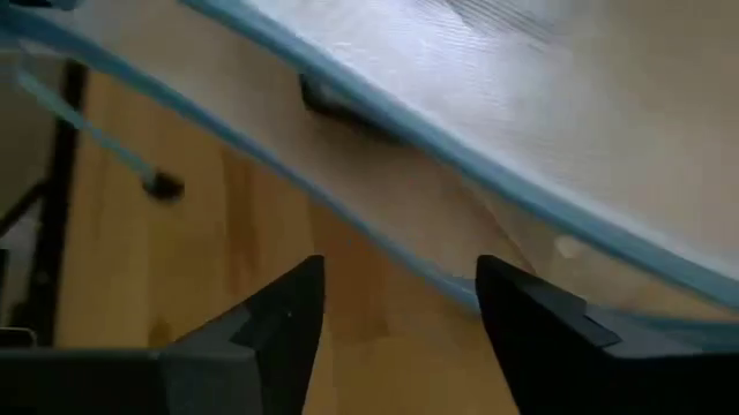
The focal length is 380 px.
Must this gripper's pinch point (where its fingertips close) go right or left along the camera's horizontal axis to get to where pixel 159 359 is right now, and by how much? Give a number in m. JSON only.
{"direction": "left", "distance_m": 0.030}

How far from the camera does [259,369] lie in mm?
57

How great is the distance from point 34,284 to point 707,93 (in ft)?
1.14

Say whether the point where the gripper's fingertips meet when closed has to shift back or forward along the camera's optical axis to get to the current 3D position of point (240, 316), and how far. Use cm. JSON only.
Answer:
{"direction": "back", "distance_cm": 4.1}

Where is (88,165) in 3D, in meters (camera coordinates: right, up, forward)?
(-0.169, 0.027, 0.224)

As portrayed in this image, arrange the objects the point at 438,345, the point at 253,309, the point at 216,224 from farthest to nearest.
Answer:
the point at 216,224 > the point at 438,345 > the point at 253,309

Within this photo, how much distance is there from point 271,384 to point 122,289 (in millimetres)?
166

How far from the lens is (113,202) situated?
21.0 cm

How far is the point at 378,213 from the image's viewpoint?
17.4 centimetres

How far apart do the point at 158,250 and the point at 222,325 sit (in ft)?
0.50

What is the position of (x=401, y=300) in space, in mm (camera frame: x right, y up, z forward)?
(14, -39, 162)

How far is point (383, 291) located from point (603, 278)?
0.09 metres

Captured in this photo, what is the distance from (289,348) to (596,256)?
13.7 cm

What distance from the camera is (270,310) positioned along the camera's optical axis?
0.07 meters

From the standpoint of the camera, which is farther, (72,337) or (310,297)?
(72,337)

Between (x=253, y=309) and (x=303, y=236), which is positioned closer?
(x=253, y=309)

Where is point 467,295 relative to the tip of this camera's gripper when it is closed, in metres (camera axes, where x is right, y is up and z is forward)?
(0.031, -0.018, 0.049)

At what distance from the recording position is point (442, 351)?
0.498ft

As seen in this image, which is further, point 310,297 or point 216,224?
point 216,224

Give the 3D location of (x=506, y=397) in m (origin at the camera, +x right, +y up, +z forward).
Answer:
(0.053, -0.072, 0.142)

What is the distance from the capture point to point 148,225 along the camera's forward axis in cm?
20.0

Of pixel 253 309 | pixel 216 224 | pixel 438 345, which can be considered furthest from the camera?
pixel 216 224

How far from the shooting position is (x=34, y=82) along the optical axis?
0.26 meters

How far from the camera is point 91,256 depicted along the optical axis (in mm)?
199

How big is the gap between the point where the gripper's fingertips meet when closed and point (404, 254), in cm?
6.0

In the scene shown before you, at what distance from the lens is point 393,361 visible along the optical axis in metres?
0.15

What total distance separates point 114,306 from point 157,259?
0.03 meters
